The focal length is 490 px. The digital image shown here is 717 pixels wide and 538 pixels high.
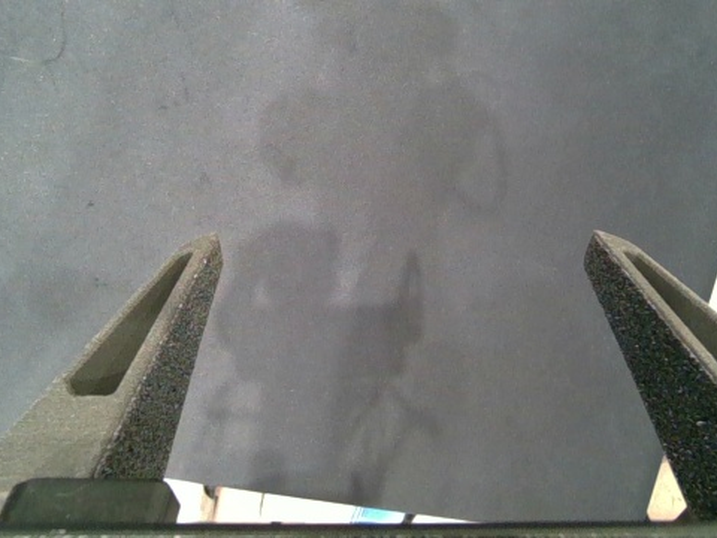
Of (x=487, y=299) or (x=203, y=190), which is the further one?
(x=487, y=299)

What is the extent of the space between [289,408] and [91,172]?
187 millimetres

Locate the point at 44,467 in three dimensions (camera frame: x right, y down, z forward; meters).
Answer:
(-0.043, 0.027, 0.066)

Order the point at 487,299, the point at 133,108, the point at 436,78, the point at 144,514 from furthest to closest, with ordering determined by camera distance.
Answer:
the point at 487,299 > the point at 436,78 > the point at 133,108 > the point at 144,514

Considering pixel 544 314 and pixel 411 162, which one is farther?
pixel 544 314

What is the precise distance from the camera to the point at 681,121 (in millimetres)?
337

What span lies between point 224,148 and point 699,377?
0.27 m

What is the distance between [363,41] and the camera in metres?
0.30

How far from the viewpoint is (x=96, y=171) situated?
0.921 ft

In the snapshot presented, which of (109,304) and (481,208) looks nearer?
(109,304)

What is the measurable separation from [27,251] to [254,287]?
13.1cm

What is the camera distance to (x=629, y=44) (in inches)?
12.80

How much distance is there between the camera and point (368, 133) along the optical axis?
0.998 feet

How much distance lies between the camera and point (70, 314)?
0.942ft

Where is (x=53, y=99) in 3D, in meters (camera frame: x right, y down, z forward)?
(-0.173, -0.096, 0.273)

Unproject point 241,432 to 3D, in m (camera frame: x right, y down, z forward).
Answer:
(-0.076, 0.105, 0.312)

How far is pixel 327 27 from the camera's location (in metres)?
0.29

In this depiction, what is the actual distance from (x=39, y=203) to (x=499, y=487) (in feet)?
1.15

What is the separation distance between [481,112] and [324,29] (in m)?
0.11

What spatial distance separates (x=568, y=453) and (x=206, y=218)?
30.1cm

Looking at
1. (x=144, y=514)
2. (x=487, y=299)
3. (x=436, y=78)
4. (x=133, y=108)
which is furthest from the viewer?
(x=487, y=299)

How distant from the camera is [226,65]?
286 millimetres

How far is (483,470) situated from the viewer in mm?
342
